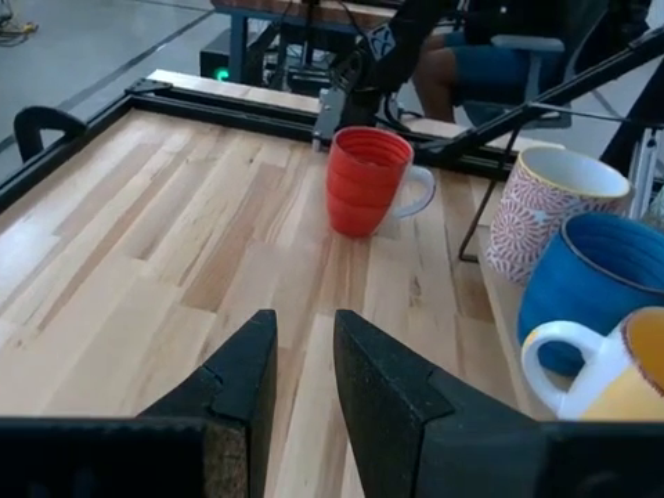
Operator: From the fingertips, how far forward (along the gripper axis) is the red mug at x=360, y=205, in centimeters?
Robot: 37.0 centimeters
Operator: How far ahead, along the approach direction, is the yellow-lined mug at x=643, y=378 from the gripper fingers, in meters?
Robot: 0.085 meters
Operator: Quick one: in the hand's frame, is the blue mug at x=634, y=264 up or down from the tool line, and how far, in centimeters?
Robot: down 6.3 centimeters
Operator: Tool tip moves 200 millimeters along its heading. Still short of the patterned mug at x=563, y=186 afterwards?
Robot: yes
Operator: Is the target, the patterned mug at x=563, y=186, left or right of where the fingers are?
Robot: right
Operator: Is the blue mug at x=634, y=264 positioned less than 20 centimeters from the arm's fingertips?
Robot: no
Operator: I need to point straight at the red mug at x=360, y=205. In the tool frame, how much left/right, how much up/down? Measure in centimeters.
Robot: right 8.5 centimeters and down 6.0 centimeters
